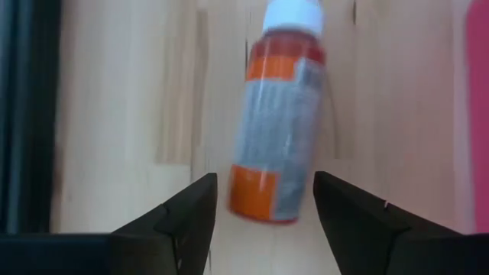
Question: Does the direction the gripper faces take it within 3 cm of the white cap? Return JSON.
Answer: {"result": false}

